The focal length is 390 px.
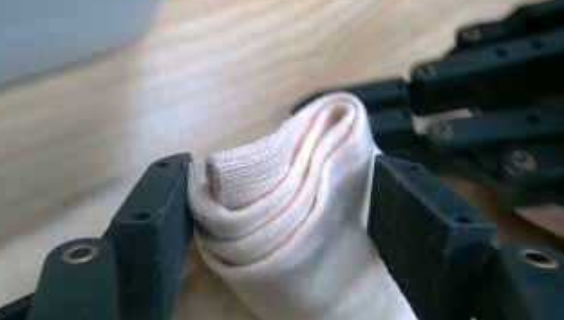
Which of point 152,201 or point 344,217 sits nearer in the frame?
point 152,201

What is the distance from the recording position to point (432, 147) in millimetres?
125

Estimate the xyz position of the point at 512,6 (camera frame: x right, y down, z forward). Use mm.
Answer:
(188, -126, 340)

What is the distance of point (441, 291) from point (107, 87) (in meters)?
0.113

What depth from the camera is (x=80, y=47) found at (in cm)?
11.4

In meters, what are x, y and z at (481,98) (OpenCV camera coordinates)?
(0.067, -0.021, 0.140)

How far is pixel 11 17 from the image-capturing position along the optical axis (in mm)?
85

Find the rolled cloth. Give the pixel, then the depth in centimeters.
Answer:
(295, 208), 8.6 centimeters

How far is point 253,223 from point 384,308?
1.70 inches

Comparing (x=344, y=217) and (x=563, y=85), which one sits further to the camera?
(x=563, y=85)

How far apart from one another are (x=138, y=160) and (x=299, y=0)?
0.125 m

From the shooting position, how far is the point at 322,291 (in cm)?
9.3

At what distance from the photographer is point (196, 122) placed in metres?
0.138

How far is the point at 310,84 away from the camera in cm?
17.7

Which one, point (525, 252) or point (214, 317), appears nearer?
point (525, 252)

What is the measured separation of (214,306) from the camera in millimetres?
113

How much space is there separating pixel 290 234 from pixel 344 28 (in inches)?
6.00

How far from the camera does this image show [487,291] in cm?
7.0
